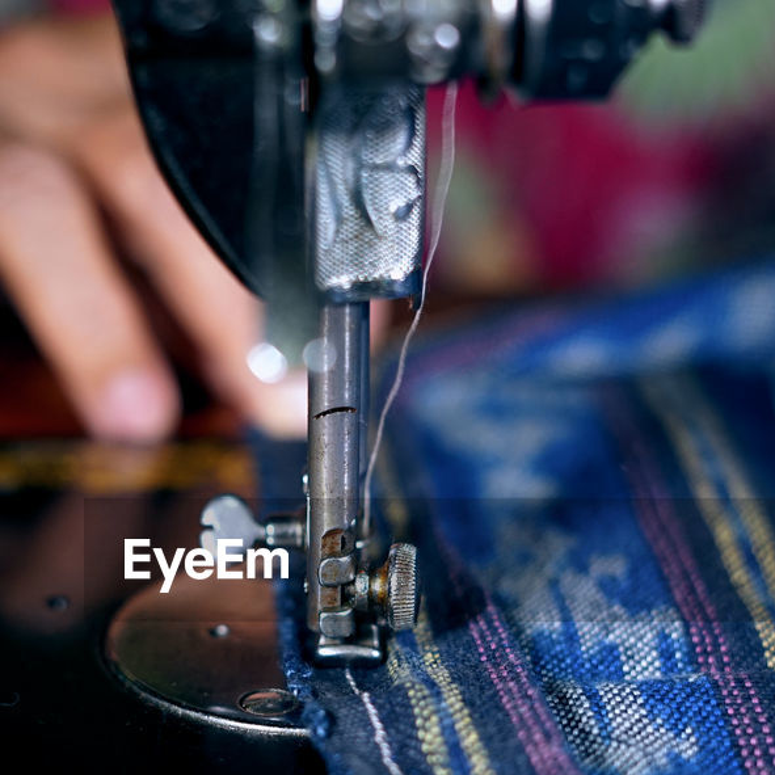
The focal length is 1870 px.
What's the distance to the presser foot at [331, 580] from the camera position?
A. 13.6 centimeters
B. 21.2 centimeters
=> B
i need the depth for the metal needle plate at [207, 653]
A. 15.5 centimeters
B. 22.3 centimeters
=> B
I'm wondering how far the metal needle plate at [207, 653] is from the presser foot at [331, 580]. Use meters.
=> 0.020 meters.
